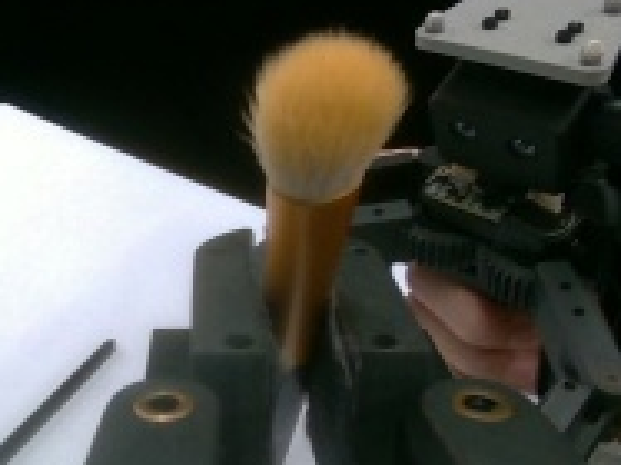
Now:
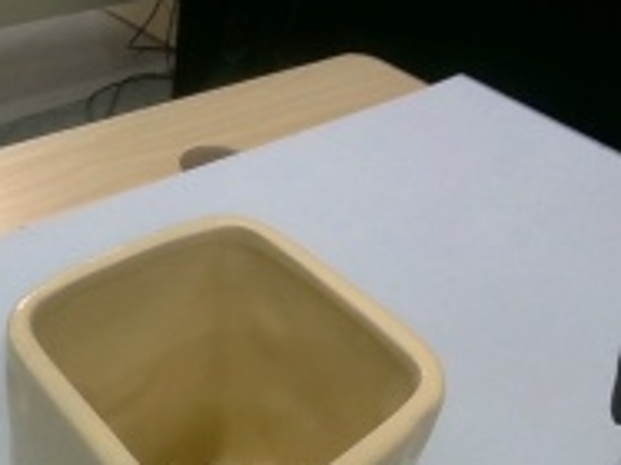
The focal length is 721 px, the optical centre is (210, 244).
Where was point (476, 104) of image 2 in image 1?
[13, 126]
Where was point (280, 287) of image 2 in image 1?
out of view
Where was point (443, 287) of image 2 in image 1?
out of view
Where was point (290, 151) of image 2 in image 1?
out of view
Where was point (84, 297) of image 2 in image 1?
out of view
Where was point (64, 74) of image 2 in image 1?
out of view
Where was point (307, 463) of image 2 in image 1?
out of view
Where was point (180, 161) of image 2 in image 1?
out of view
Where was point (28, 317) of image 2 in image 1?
out of view
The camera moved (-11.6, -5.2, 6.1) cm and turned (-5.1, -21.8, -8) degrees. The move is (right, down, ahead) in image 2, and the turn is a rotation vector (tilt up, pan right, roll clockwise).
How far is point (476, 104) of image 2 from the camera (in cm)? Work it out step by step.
Match in image 1: (13, 126)
Lens distortion: small
Corrected for the turn = (13, 126) rotated by (5.1, 21.8, 8) degrees = (313, 55)
Shift in x = 313 - 476 = -163 px
Pixels from centre = 313 - 210 = 103 px
Depth = (focal length · move right - pixels from centre · move ahead) / shift = (721 · (-11.6) - 103 · 6.1) / (-163) = (-8363.6 - 628.3) / (-163) = -8991.9 / (-163) = 55.2 cm
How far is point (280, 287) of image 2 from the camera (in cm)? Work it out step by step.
Match in image 1: out of view, so can't triangulate
Depth by eye ≈ 19.9 cm
